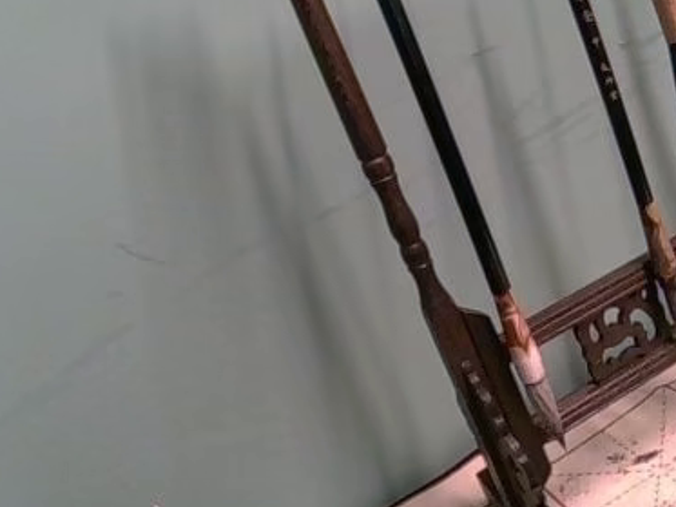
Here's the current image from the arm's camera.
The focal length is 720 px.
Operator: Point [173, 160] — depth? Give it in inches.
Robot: about 12.9in
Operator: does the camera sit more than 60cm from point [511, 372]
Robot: no
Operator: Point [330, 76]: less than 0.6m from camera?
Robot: yes
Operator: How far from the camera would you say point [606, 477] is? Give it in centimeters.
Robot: about 26.2cm
